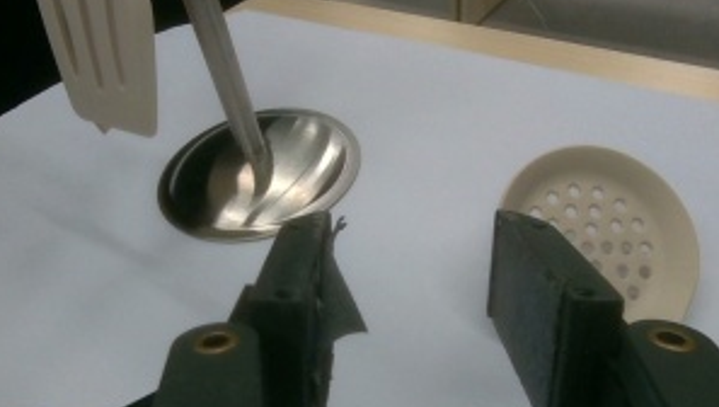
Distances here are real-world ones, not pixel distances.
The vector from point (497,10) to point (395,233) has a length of 1.965 meters.
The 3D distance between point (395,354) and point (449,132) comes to 0.188 meters.
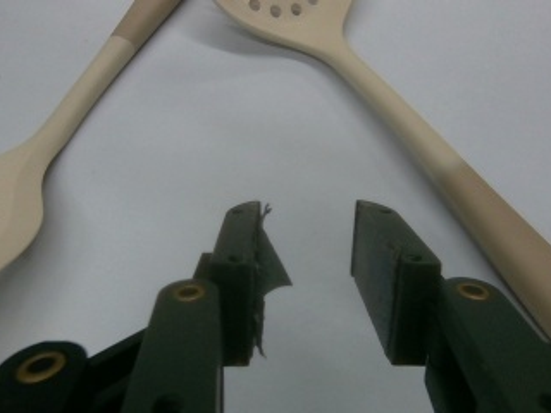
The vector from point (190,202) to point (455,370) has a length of 0.135 meters.
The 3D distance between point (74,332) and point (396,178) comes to 0.157 meters.
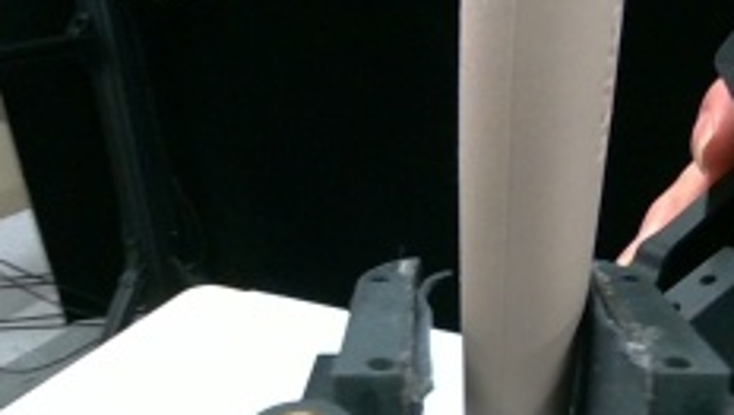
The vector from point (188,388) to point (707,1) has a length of 0.902 meters.
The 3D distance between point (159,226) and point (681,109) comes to 1.094 meters.
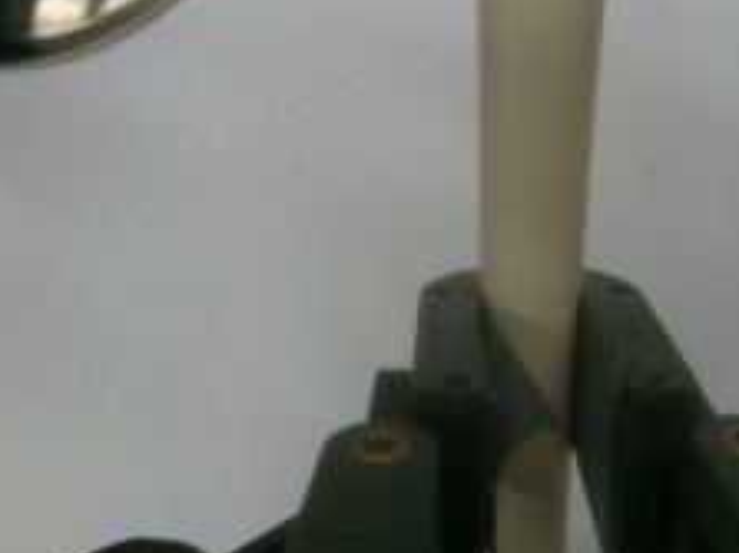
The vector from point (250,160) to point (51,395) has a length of 0.086 meters.
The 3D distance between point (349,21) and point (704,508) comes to 0.190 meters.
